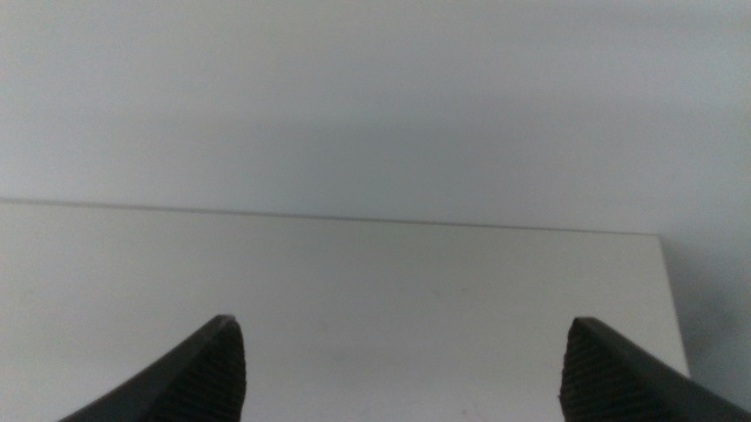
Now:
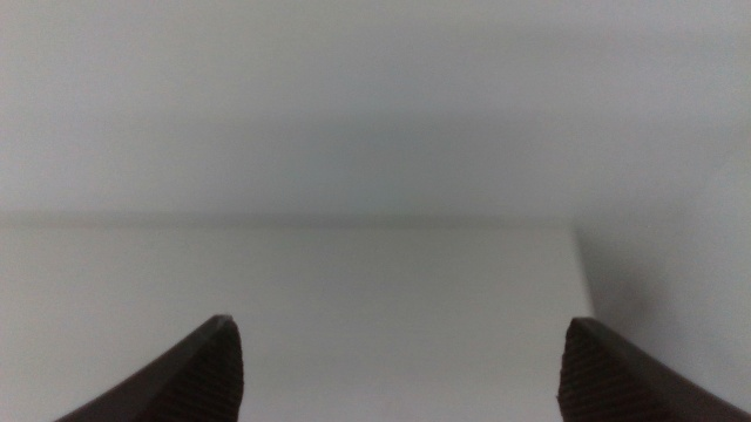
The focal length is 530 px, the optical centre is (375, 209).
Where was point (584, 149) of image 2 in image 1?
[694, 145]
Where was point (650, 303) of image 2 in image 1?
[742, 306]
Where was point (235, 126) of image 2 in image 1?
[324, 109]
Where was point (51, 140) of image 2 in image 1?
[143, 117]
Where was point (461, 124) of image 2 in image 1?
[561, 115]
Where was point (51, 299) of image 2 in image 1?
[139, 270]
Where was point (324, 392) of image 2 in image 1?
[402, 380]
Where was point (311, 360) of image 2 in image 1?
[389, 347]
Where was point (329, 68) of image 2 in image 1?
[427, 54]
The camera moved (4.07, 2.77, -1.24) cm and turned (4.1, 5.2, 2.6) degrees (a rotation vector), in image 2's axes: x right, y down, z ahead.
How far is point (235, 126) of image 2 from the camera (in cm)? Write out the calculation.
Match in image 1: (324, 109)
Lens distortion: small
Corrected for the turn = (324, 109) rotated by (-4.1, -5.2, -2.6) degrees = (272, 150)
Shift in x = 272 - 235 = 37 px
Pixels from centre = 272 - 375 = -103 px
Depth = (focal length * move right - pixels from centre * move ahead) / shift = (530 * 4.07 - (-103) * (-1.24)) / 37 = (2157.1 - 127.72) / 37 = 2029.38 / 37 = 54.8 cm
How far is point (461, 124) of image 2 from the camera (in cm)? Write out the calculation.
Match in image 1: (561, 115)
Lens distortion: small
Corrected for the turn = (561, 115) rotated by (-4.1, -5.2, -2.6) degrees = (503, 149)
Shift in x = 503 - 461 = 42 px
Pixels from centre = 503 - 375 = 128 px
Depth = (focal length * move right - pixels from centre * move ahead) / shift = (530 * 4.07 - 128 * (-1.24)) / 42 = (2157.1 - (-158.72)) / 42 = 2315.82 / 42 = 55.1 cm
